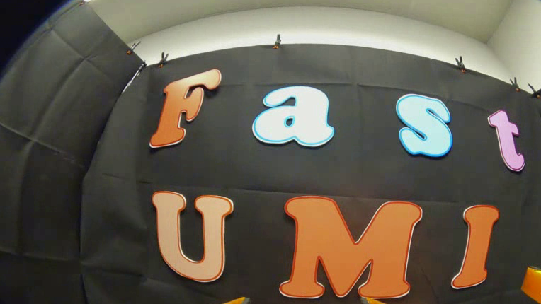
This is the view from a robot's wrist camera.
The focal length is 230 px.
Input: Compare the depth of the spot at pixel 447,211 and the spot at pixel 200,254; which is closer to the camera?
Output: The spot at pixel 447,211.
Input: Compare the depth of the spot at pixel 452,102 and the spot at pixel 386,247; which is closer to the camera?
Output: The spot at pixel 386,247.
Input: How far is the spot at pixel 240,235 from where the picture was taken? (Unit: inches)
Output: 21.7 in.
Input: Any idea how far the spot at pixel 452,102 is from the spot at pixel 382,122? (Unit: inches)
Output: 11.1 in.
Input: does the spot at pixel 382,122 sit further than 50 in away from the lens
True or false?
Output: False.
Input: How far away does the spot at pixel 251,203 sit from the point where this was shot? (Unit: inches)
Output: 22.4 in.
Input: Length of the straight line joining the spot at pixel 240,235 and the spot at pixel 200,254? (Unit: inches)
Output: 6.1 in.
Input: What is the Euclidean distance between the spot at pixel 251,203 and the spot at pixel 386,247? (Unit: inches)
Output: 14.4 in.
